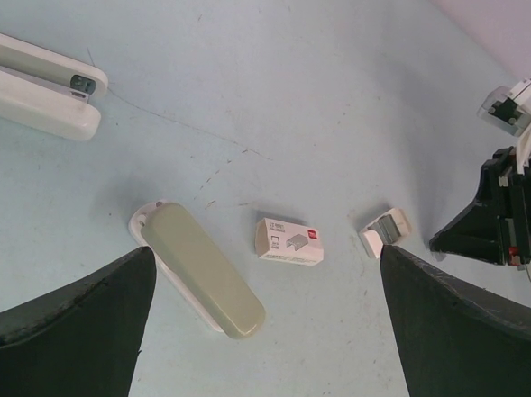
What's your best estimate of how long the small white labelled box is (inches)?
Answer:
Along its longest axis, the small white labelled box measures 2.3 in.
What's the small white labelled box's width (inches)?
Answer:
The breadth of the small white labelled box is about 1.3 in.
